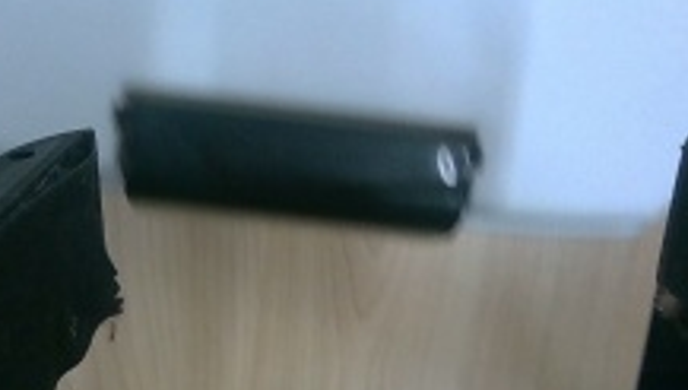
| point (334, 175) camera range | 13.3 cm |
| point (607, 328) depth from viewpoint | 30.8 cm |
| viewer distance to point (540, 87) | 14.2 cm |
